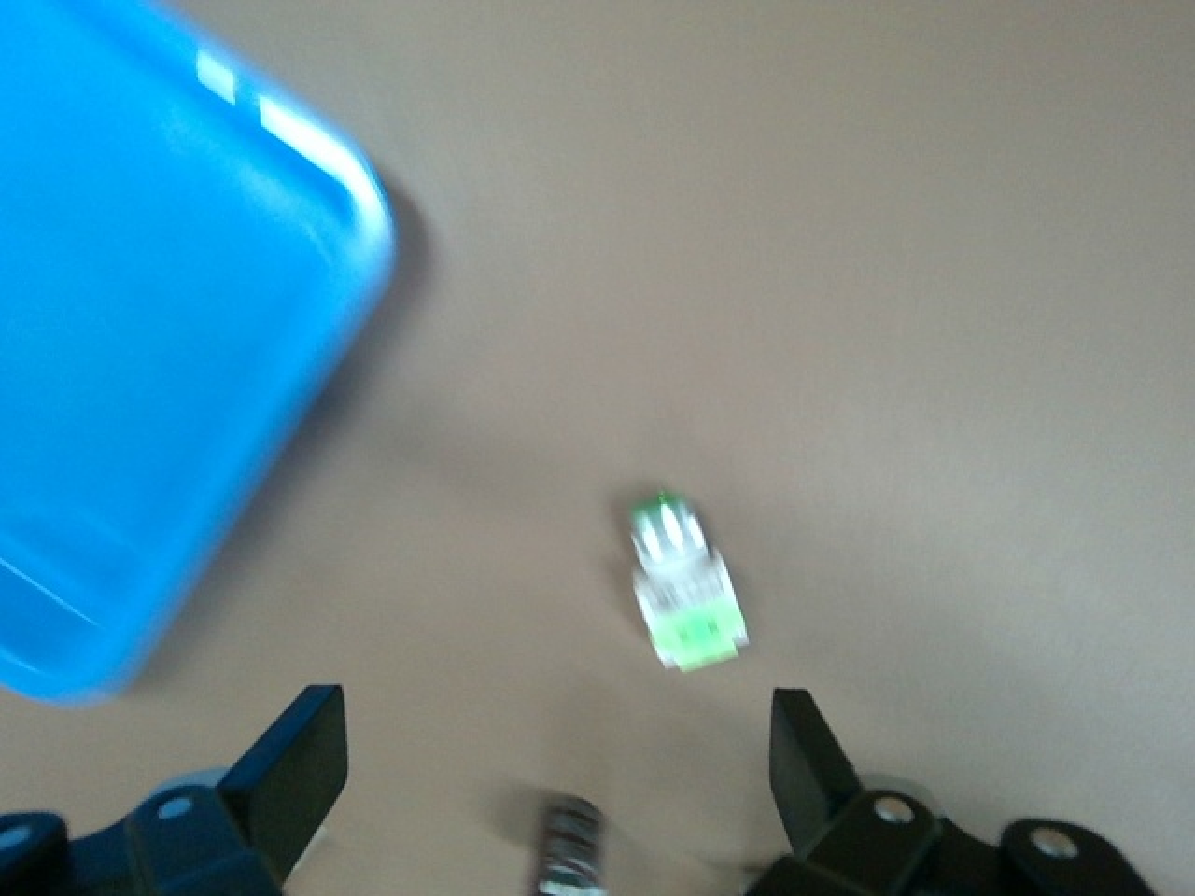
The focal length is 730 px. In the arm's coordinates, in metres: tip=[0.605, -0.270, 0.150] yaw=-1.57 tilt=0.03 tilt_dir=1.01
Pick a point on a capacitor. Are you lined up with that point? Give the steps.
Capacitor: at (570, 852)
Spot straight below the gripper: (589, 577)
Offset right in the picture ≈ -0.008 m
Offset up in the picture ≈ -0.105 m
Picture right, in the arm's axes = (cos(yaw), sin(yaw)) = (cos(-1.57), sin(-1.57)) = (0.001, -1.000)
Picture up, in the arm's axes = (-sin(yaw), cos(yaw)) = (1.000, 0.001)
Move = offset right × picture right + offset up × picture up = -0.008 × (0.001, -1.000) + (-0.105) × (1.000, 0.001) = (-0.105, 0.008) m
New position = tip + move = (0.605, -0.270) + (-0.105, 0.008) = (0.500, -0.262) m
Distance to move = √((-0.105)² + 0.008²) = 0.105 m
Lined up (within 0.02 m)? 0.105 ≥ 0.02, so no
